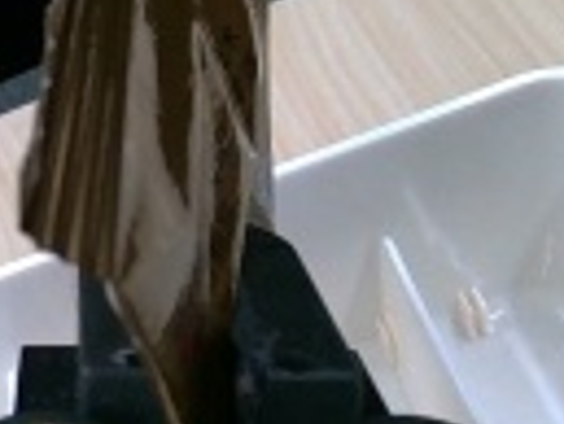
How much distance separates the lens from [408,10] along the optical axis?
15.71 inches

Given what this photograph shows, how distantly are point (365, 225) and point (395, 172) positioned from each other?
0.060ft

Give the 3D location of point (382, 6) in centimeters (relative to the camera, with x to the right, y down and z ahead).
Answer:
(3.8, -8.3, 40.3)

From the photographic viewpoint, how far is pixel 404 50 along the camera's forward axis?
386 millimetres

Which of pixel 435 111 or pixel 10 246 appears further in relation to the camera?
pixel 10 246

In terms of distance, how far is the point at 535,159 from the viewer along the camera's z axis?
0.263 meters

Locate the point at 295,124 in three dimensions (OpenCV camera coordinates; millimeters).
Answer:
(3, -34, 374)

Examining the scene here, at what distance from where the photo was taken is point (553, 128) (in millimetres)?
254

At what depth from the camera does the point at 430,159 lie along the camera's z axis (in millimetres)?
253

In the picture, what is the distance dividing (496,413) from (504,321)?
29mm

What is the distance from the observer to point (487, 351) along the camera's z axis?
30.0 cm

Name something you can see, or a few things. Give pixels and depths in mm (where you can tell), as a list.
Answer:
- packet [150,93]
- white bin [557,268]: 294 mm

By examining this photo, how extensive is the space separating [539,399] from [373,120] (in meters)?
0.123

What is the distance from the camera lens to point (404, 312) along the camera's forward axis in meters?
0.266

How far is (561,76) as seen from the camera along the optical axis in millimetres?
243

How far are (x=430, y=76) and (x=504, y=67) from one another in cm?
2.6
